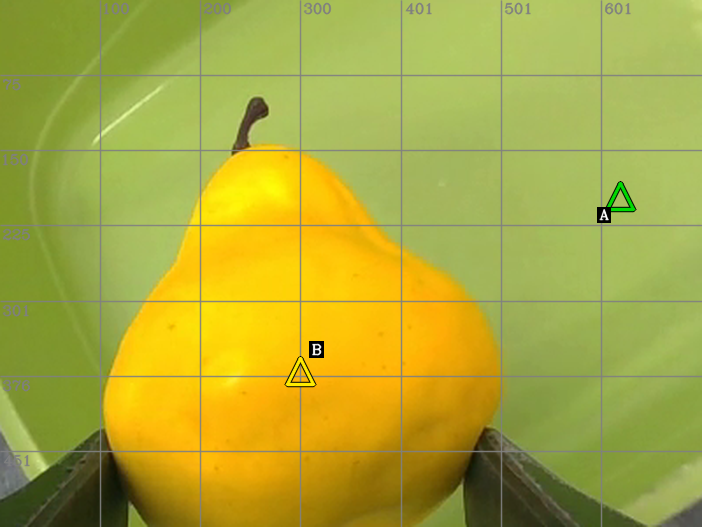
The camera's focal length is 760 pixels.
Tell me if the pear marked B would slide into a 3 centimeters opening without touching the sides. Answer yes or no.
No

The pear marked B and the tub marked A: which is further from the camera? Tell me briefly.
That would be the tub.

